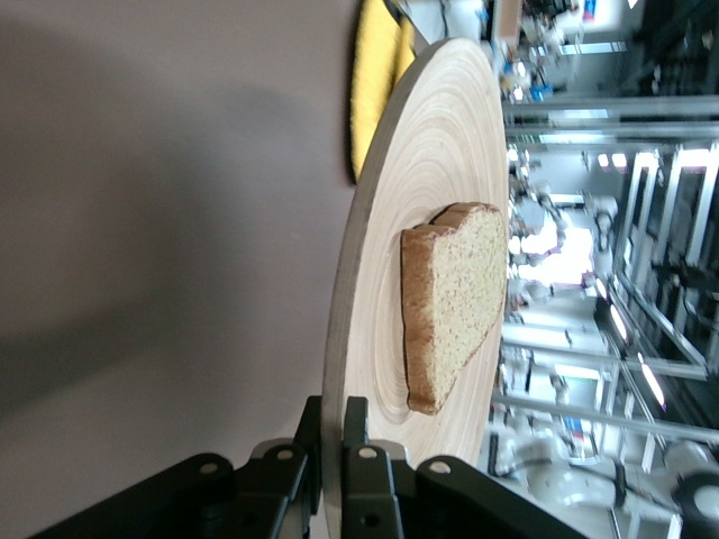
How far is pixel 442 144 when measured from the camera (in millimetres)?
215

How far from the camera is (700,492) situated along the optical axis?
39.68 inches

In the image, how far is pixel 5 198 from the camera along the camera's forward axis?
7.35 inches

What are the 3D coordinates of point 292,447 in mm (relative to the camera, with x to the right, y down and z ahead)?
(-20, 48, 121)

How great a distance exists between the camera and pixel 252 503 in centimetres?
9.1

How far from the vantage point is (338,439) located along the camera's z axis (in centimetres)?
13.3

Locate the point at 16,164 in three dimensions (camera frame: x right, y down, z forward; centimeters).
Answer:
(-15.2, -4.8, 19.0)

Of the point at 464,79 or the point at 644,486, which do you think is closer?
the point at 464,79

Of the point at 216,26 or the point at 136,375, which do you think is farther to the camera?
the point at 216,26

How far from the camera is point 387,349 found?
0.655 ft

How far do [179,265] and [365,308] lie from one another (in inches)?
6.81

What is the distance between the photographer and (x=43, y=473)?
21.5 centimetres

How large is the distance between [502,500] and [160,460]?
10.42 inches

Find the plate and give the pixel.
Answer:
[388, 225]

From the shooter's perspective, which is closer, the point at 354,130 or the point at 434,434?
the point at 434,434

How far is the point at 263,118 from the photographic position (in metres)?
0.362

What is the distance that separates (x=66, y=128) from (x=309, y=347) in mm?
332

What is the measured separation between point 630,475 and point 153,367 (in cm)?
122.0
